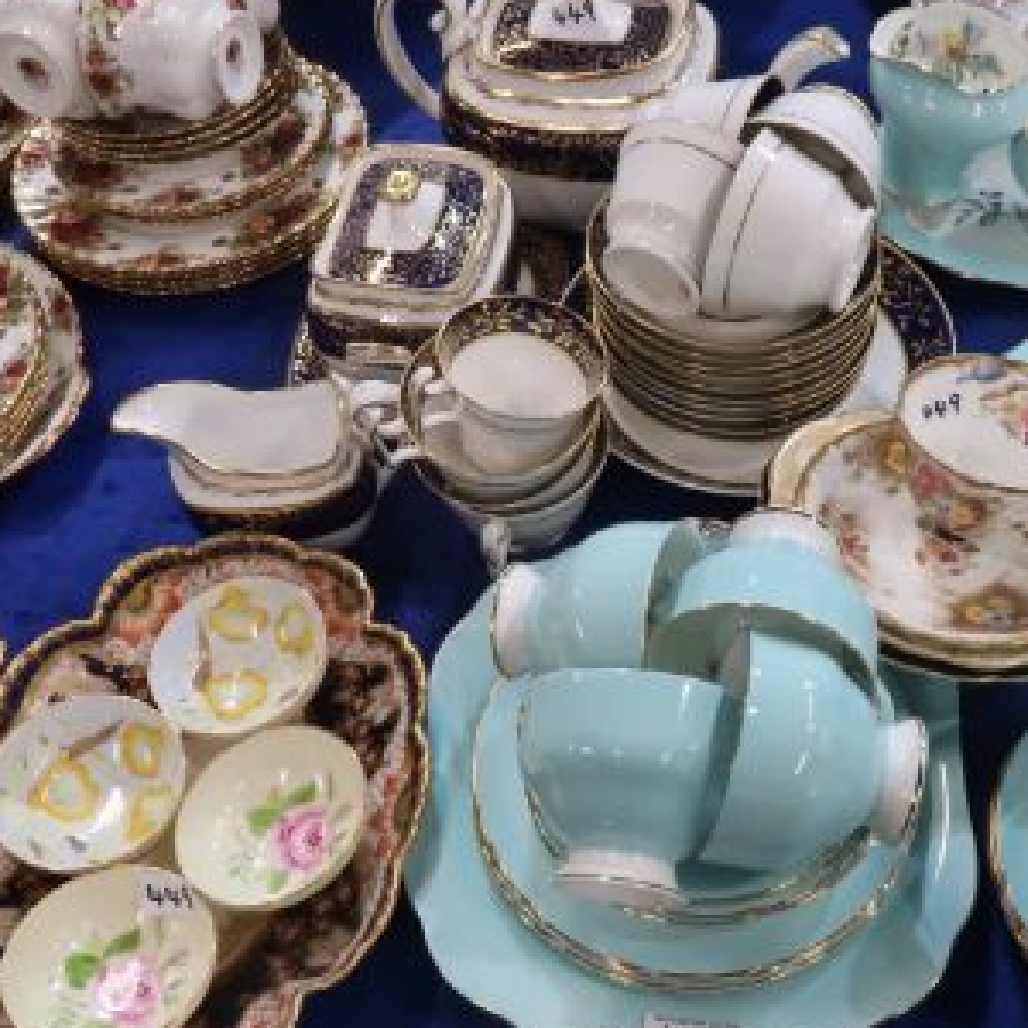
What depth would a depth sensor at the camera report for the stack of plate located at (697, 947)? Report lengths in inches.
31.7 inches
